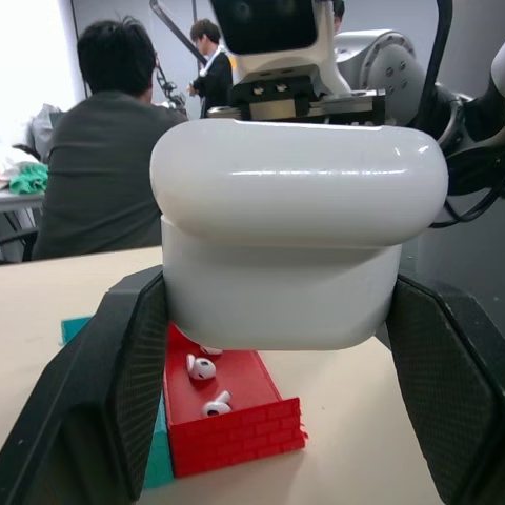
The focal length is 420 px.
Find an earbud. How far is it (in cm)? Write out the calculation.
Position in the image: (201, 368)
Endpoints: (187, 367), (215, 367)
Size in pixels = 215 - 187 = 28 px
True size ~ 2.2 cm
Distance = focal length * true size / size in pixels = 420 * 2.2 / 28 = 33.0 cm
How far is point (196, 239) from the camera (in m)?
0.083
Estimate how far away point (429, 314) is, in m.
0.076
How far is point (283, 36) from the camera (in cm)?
17.4
